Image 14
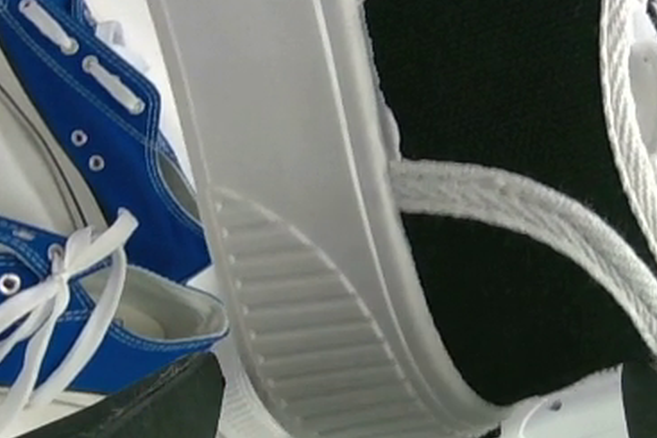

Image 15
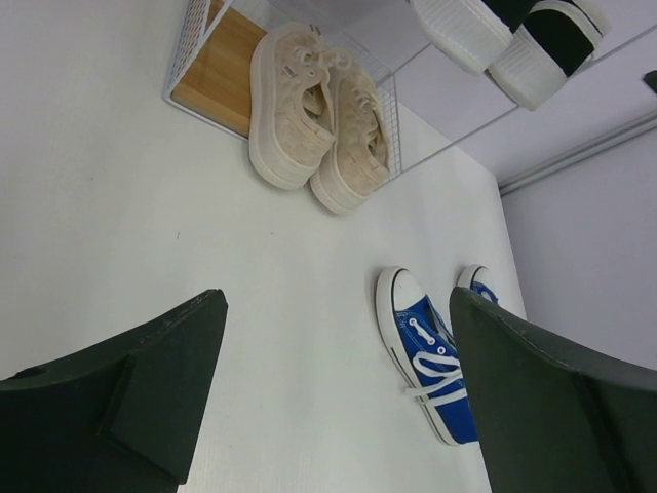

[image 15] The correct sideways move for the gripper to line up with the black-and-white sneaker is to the right.
